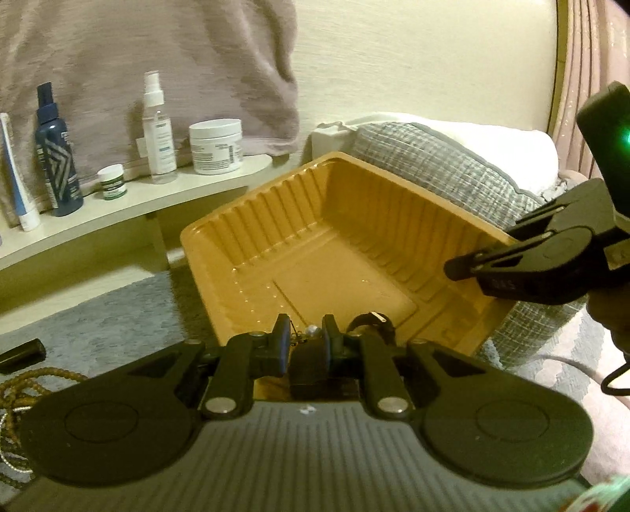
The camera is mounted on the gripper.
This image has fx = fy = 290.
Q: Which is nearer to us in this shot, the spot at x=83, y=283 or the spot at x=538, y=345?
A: The spot at x=538, y=345.
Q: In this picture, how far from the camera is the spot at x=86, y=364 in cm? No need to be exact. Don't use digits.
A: Twenty centimetres.
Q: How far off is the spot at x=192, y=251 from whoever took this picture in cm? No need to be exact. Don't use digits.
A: Twenty-six centimetres.
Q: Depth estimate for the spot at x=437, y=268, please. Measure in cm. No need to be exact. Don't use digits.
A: Twenty-five centimetres.
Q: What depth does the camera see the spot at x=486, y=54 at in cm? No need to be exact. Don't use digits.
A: Sixty-six centimetres.
